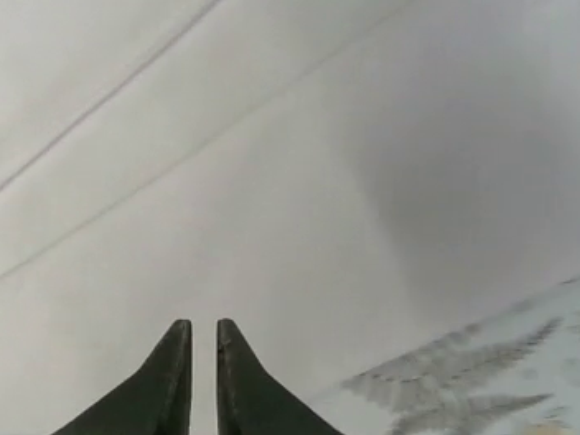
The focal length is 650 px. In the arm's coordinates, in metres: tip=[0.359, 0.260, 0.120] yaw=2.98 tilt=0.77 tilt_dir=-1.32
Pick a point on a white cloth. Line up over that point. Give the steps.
White cloth: pixel (374, 154)
Going straight down, the gripper lands at: (306, 254)
Offset right in the image ≈ 0.023 m
Offset up in the image ≈ 0.038 m
Image right, in the arm's axes = (cos(yaw), sin(yaw)) = (cos(2.98), sin(2.98)) = (-0.987, 0.161)
Image up, in the arm's axes = (-sin(yaw), cos(yaw)) = (-0.161, -0.987)
Move = offset right * image right + offset up * image up = 0.023 * (-0.987, 0.161) + 0.038 * (-0.161, -0.987) = (-0.029, -0.034) m
New position = tip + move = (0.359, 0.260) + (-0.029, -0.034) = (0.330, 0.226) m
Distance to move = sqrt((-0.029)^2 + (-0.034)^2) = 0.045 m
Lined up before the move (within 0.02 m)? 0.045 >= 0.02, so no
